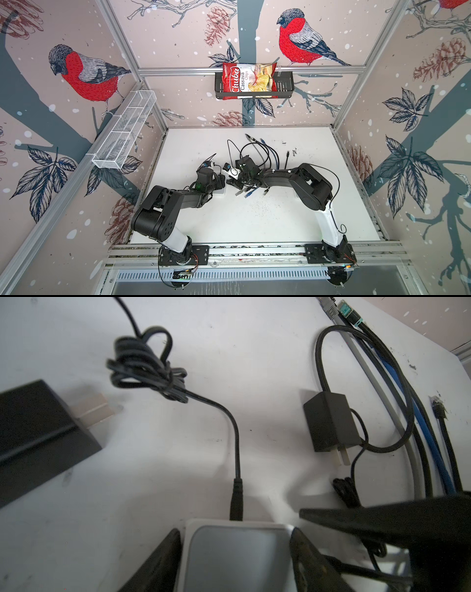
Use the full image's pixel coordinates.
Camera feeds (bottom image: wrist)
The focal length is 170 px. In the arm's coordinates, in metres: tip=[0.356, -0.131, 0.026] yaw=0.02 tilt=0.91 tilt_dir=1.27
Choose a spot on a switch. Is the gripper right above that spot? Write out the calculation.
Switch: at (237, 557)
Spot straight below the gripper: (232, 536)
Offset right in the image ≈ 0.000 m
Offset up in the image ≈ -0.009 m
Image right, in the arm's axes = (cos(yaw), sin(yaw)) = (cos(0.02), sin(0.02)) = (1.000, 0.020)
Image up, in the arm's axes = (-sin(yaw), cos(yaw)) = (-0.020, 1.000)
Move = offset right × image right + offset up × image up = 0.000 × (1.000, 0.020) + (-0.009) × (-0.020, 1.000) = (0.000, -0.009) m
Goal = tip + move = (0.356, -0.131) + (0.000, -0.009) = (0.356, -0.140) m
Distance to move = √(0.000² + (-0.009)²) = 0.009 m
Lined up (within 0.02 m)? 0.009 < 0.02, so yes
